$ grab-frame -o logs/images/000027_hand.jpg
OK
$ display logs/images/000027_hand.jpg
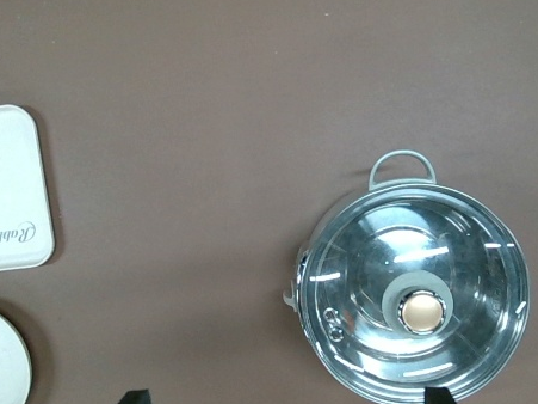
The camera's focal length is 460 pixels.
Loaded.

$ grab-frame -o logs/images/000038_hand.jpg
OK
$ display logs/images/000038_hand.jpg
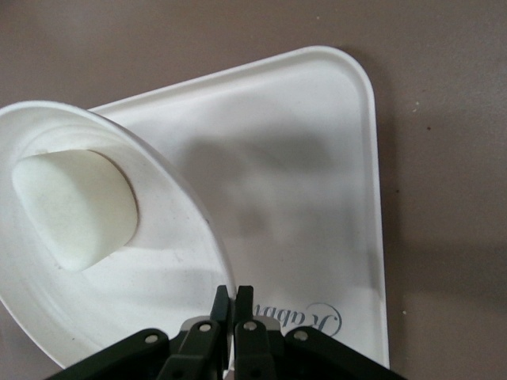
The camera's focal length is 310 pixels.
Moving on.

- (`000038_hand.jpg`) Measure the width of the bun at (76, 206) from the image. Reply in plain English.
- Measured across, the bun at (76, 206) comes to 0.052 metres.
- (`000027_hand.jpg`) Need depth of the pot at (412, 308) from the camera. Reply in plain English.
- The camera sees the pot at (412, 308) at a depth of 0.434 metres.
